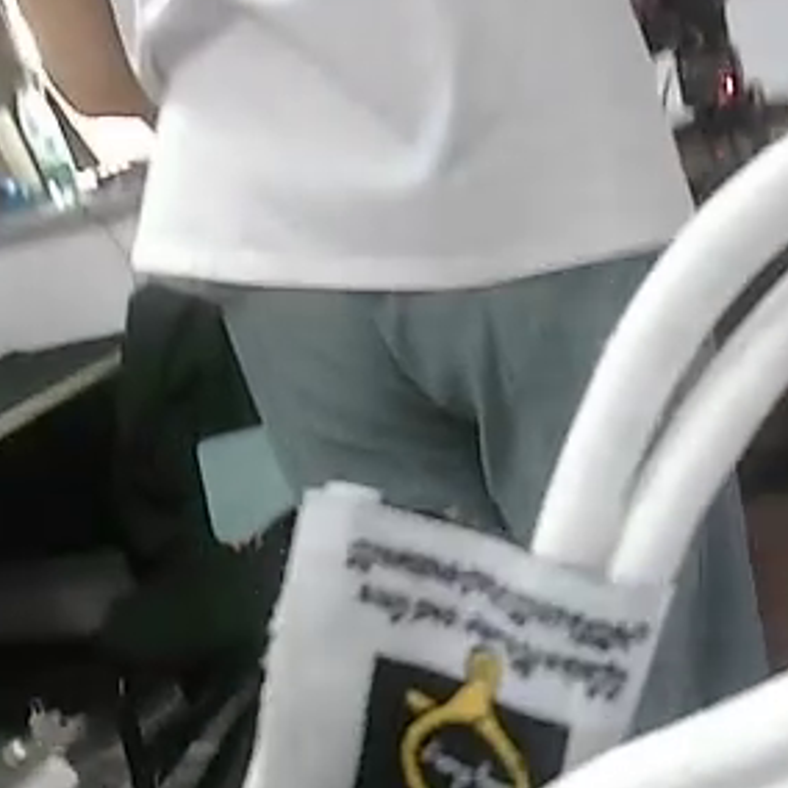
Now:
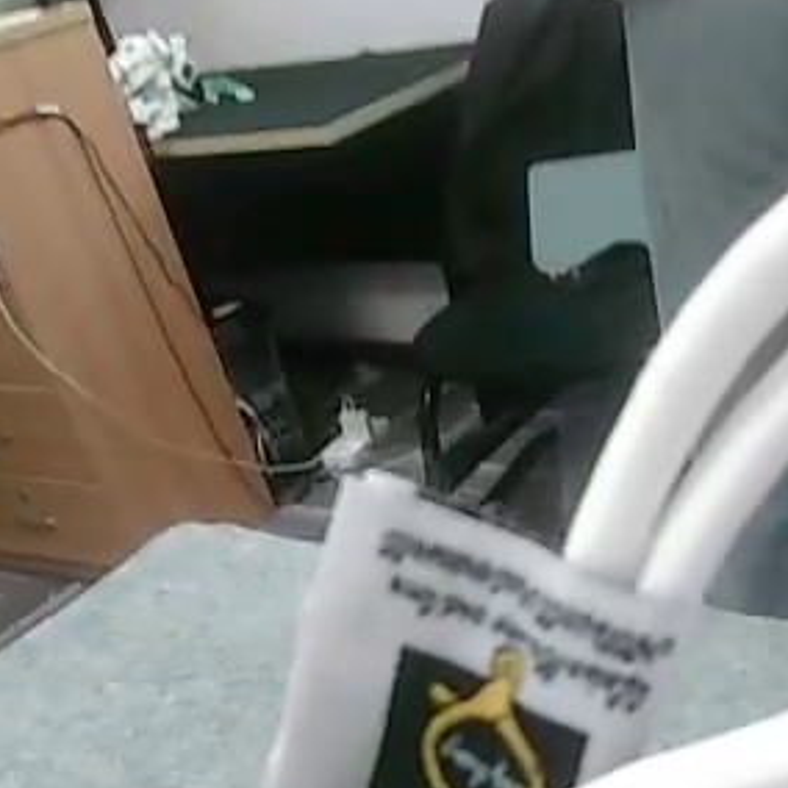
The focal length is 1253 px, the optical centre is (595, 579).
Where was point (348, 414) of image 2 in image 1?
[39, 718]
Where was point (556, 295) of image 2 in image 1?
[244, 563]
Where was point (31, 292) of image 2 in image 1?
out of view
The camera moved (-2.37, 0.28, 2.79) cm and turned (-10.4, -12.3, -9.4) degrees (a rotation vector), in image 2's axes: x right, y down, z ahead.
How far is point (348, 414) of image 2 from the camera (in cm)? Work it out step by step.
Same point in image 1: (39, 718)
Lens distortion: small
Corrected for the turn = (39, 718) rotated by (10.4, 12.3, 9.4) degrees = (340, 423)
Shift in y = 423 − 414 = 9 px, too small to triangulate
Estimated depth ≈ 228.9 cm
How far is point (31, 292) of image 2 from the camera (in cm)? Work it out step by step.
Same point in image 1: out of view, so can't triangulate
Estimated depth ≈ 178.2 cm
